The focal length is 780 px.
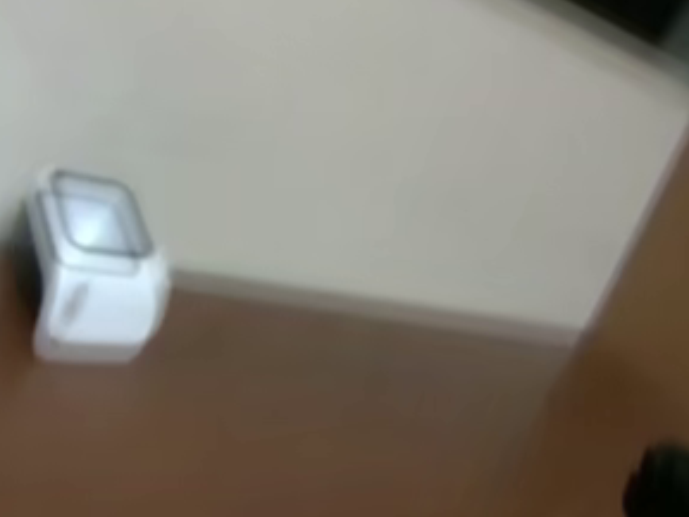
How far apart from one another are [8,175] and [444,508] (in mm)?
413

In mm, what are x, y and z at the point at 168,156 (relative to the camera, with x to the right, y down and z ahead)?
(-155, -90, 662)

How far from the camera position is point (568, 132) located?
93.7 centimetres

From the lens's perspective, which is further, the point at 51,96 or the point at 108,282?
the point at 51,96

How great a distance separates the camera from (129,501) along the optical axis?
40.9cm

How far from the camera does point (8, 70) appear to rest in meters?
0.55

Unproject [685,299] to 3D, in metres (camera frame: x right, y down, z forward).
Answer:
(0.431, 0.050, 1.055)

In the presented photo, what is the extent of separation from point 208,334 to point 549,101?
0.49 metres

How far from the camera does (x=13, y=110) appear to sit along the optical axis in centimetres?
56.9

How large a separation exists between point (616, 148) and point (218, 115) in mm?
553

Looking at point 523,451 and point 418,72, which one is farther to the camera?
point 418,72

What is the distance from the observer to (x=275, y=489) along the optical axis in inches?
18.97

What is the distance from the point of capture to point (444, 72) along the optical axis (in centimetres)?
79.0

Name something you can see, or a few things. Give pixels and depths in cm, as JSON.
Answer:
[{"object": "scanner", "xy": [94, 268], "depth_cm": 50.9}]

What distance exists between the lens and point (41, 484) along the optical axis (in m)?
0.39

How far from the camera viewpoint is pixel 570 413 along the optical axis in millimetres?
840

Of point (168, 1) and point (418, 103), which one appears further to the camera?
point (418, 103)

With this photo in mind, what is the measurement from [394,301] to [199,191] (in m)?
0.30
